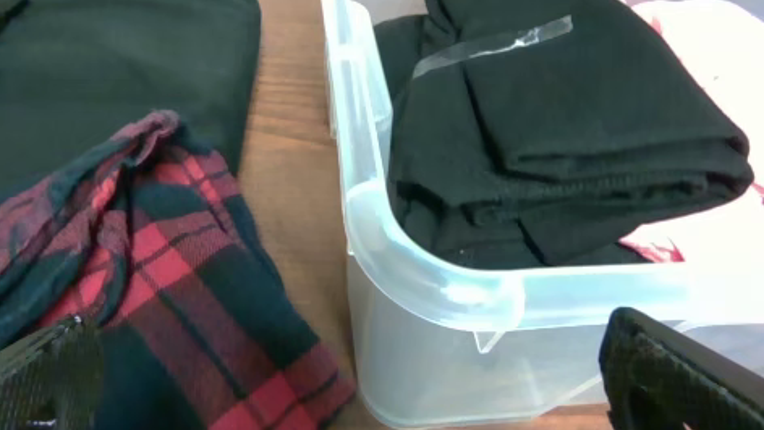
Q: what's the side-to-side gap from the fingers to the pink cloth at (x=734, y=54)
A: 0.220 meters to the right
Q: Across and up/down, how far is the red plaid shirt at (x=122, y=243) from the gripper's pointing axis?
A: 0.079 meters to the left, 0.042 meters down
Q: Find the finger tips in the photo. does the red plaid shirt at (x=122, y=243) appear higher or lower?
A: higher
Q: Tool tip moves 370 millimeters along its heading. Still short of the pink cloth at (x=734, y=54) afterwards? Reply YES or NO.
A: NO
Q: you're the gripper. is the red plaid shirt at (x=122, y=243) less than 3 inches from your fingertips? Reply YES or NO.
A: NO
